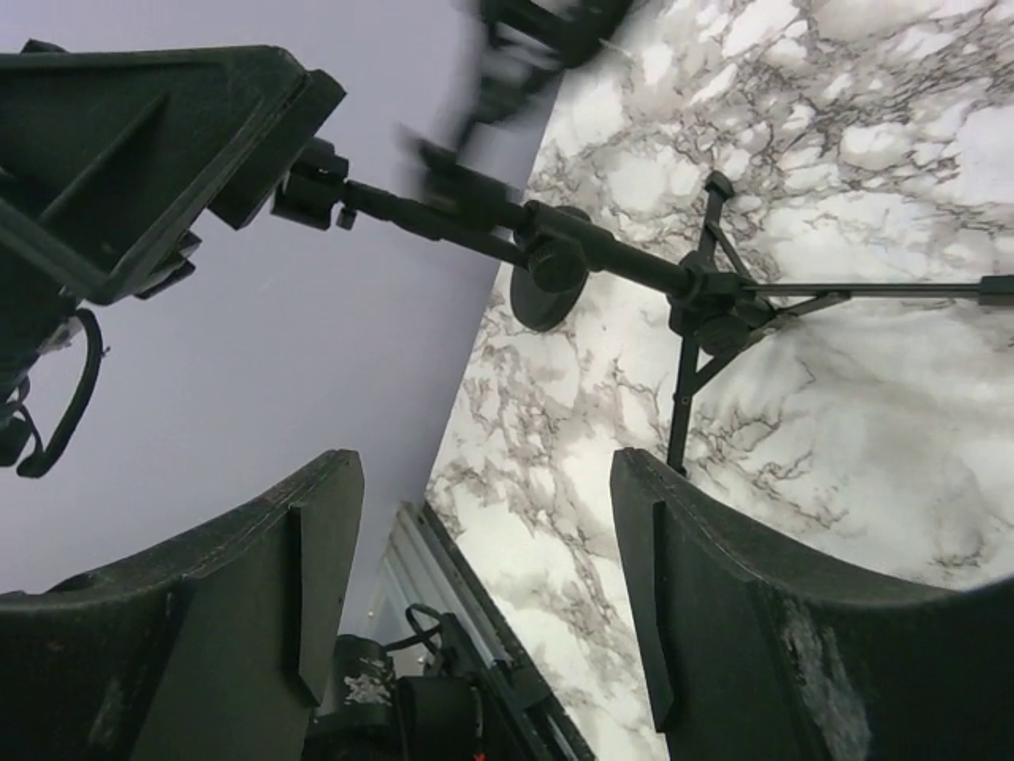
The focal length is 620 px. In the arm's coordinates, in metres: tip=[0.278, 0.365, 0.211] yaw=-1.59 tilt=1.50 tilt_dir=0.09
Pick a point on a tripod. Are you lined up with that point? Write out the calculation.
Tripod: pixel (699, 302)
Spot straight below the gripper: (927, 574)
Gap right in the image ~ -0.019 m
Gap up in the image ~ 0.116 m
Image right, in the arm's axes = (cos(yaw), sin(yaw)) = (cos(-1.59), sin(-1.59)) = (-0.019, -1.000)
Image up, in the arm's axes = (-sin(yaw), cos(yaw)) = (1.000, -0.019)
Move = gap right * image right + gap up * image up = -0.019 * (-0.019, -1.000) + 0.116 * (1.000, -0.019) = (0.116, 0.017) m
Goal = tip + move = (0.278, 0.365) + (0.116, 0.017) = (0.394, 0.382) m
Length of the move = sqrt(0.116**2 + 0.017**2) = 0.117 m
Lined up (within 0.02 m)? 0.117 >= 0.02, so no
